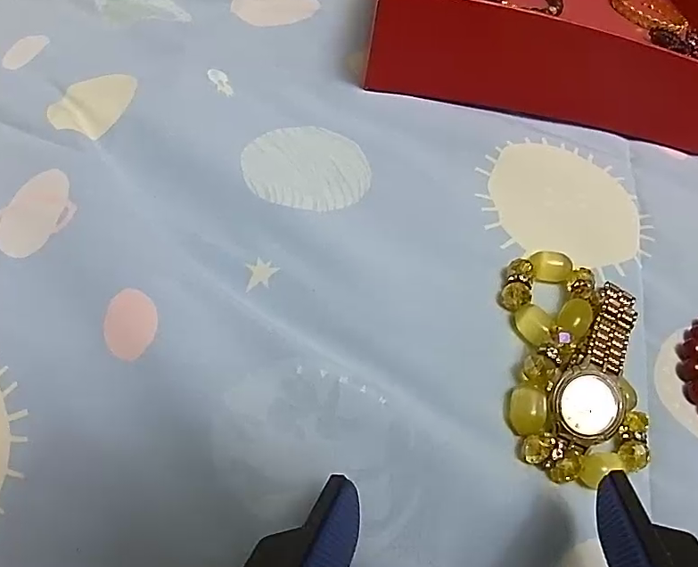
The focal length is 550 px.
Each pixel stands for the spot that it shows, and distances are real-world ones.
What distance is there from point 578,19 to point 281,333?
0.283 m

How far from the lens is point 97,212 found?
0.565ft

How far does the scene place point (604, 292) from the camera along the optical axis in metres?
0.164

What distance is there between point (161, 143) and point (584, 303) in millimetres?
158

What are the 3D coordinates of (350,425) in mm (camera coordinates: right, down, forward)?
(0, 36, 136)

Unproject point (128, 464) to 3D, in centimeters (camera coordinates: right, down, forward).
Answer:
(-5.8, 4.3, 12.6)

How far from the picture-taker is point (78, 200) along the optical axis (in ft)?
0.575

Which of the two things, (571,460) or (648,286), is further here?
(648,286)

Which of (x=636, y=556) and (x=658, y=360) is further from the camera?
(x=658, y=360)

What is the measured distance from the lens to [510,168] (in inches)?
7.83

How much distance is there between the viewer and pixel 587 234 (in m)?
0.183

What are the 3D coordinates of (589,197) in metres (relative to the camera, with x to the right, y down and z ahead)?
(0.091, -0.035, 0.194)

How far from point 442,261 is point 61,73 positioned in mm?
201

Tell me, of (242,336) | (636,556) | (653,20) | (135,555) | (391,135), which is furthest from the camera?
(653,20)

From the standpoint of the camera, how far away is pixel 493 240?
0.177 m

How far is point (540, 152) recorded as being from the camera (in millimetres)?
207

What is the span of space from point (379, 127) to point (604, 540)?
16.3 centimetres

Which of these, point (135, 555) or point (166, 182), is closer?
point (135, 555)

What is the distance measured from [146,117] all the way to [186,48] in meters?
0.054

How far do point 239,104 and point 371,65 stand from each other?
0.054 m

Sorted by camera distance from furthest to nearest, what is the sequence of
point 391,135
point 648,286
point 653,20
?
point 653,20, point 391,135, point 648,286

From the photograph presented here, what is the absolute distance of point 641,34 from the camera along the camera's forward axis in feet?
0.991

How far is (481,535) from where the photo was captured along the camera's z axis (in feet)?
0.394
